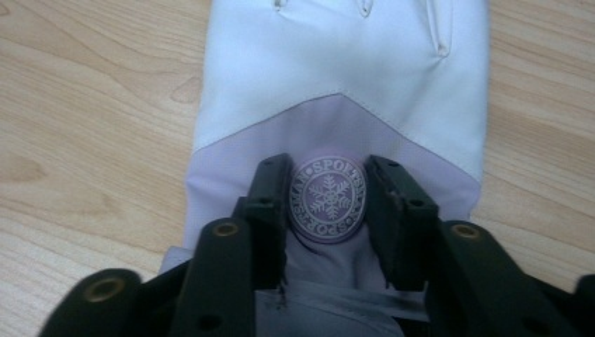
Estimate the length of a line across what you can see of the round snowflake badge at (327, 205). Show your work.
Real size ≈ 2.6 cm
Opposite edges: (327, 156), (327, 242)
Size in pixels = 242 − 156 = 86 px
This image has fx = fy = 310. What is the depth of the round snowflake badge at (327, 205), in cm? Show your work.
Distance from the camera = focal length × real size ÷ size in pixels = 310 × 2.6 ÷ 86 = 9.4 cm
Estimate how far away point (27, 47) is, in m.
0.15
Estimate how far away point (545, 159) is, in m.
0.13
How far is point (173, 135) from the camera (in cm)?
13.3
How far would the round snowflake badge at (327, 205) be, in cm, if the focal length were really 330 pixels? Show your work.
Distance from the camera = focal length × real size ÷ size in pixels = 330 × 2.6 ÷ 86 = 10.0 cm
